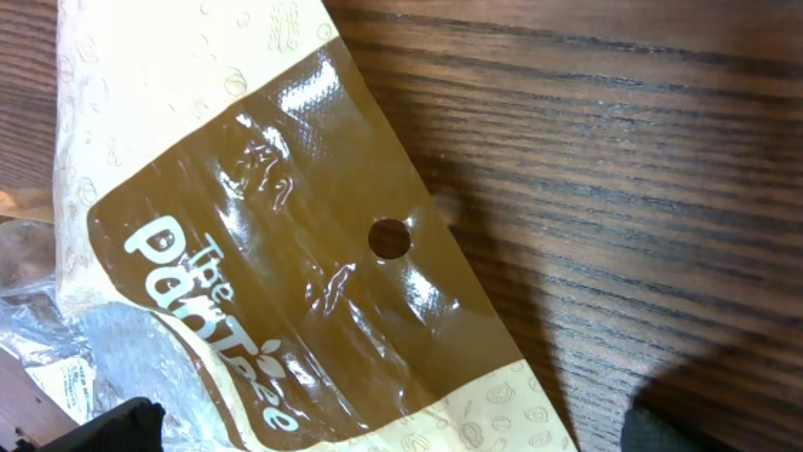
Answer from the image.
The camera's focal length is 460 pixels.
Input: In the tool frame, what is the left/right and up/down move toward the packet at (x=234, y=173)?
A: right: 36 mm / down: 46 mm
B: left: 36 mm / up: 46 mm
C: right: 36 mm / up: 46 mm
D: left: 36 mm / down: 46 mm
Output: B
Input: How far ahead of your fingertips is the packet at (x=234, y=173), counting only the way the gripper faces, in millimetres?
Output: 24 mm
